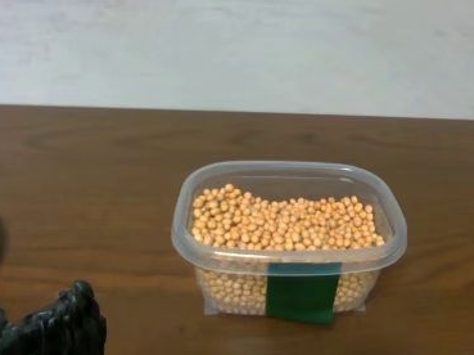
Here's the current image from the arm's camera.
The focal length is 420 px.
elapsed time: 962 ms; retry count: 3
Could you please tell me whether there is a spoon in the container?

No, there is no spoon in the container.

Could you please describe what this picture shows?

A clear container filled with small, round, tan bean-like pieces sits on a dark brown surface in front of a pale wall, with part of a black object at the lower left.

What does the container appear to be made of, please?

Clear plastic

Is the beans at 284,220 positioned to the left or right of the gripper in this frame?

That's left.

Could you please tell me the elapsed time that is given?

The elapsed time is 962 ms.

